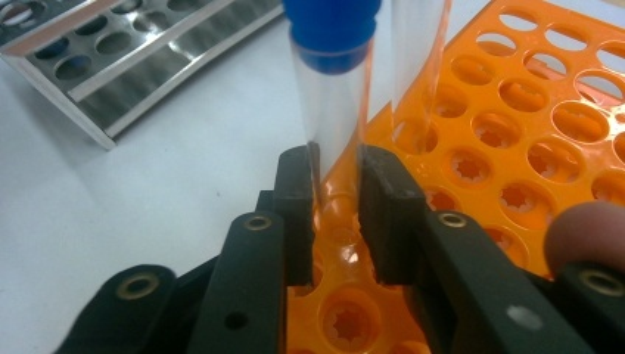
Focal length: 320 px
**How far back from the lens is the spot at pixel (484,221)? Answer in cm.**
10.5

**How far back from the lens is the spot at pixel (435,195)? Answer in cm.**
11.2

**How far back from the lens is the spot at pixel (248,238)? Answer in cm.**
6.8

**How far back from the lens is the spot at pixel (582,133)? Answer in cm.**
12.3

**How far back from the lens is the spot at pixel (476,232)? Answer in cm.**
6.8

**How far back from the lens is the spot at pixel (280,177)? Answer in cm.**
8.5

